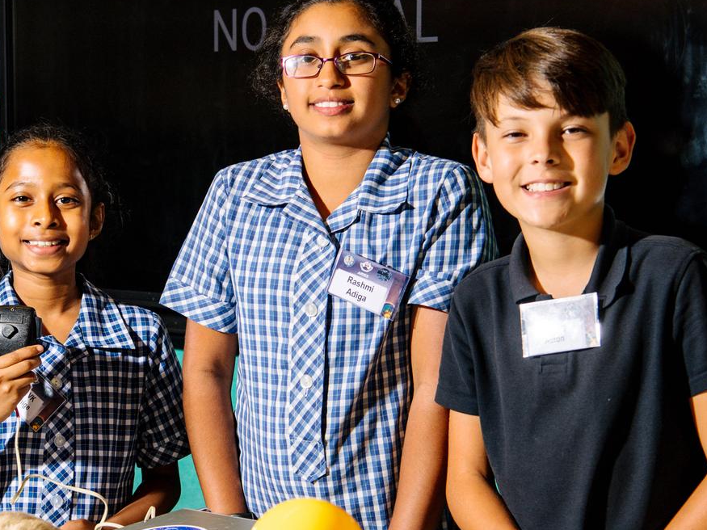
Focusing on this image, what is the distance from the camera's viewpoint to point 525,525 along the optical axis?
48.4 inches

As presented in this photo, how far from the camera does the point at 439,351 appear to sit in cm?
144

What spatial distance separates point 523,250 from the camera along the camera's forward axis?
1297 mm

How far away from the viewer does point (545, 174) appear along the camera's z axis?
1.20m

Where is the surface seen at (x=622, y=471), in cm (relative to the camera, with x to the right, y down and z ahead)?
(34, 26, 119)

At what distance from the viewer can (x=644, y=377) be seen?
1181mm

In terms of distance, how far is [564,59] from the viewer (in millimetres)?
1233

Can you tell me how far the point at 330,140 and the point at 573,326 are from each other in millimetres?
508

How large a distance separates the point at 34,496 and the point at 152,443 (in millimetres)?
218

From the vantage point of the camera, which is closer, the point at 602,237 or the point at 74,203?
the point at 602,237

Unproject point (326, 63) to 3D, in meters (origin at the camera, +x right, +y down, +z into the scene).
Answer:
(-0.04, -0.32, 1.46)

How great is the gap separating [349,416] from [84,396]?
0.45 meters

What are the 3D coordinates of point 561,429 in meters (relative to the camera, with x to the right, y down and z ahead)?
(0.26, 0.21, 1.20)

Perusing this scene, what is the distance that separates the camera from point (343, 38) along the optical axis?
147 centimetres

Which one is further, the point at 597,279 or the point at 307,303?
the point at 307,303

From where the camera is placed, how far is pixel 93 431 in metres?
1.52

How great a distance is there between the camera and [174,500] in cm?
160

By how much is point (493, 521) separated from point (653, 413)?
24cm

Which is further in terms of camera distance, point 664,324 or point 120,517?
point 120,517

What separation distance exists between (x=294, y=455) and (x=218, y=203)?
17.6 inches

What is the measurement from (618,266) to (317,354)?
480mm
